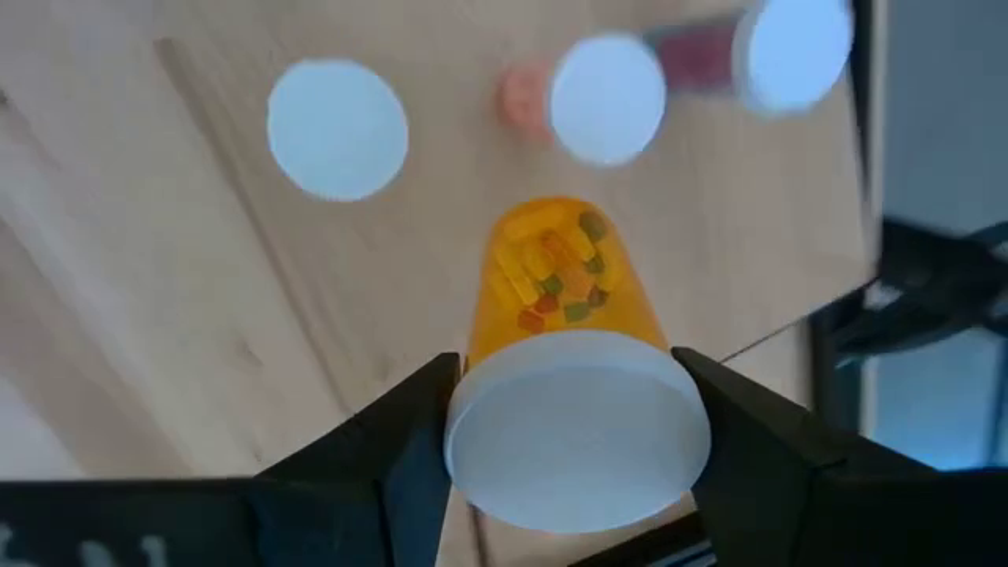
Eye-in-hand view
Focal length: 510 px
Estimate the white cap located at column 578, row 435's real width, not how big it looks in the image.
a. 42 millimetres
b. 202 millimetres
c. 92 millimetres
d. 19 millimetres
a
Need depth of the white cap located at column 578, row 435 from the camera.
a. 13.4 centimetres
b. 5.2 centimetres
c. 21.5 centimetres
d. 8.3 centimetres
d
